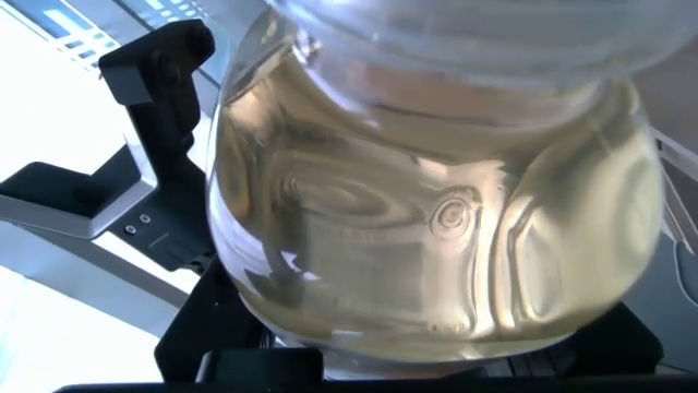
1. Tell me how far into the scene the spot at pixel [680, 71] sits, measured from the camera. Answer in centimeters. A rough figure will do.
Roughly 67 cm from the viewpoint.
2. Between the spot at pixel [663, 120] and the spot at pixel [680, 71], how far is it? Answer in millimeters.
Just about 124 mm.
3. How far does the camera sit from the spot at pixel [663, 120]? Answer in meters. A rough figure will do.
The depth is 0.62 m.
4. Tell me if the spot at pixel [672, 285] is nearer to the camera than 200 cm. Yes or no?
Yes.
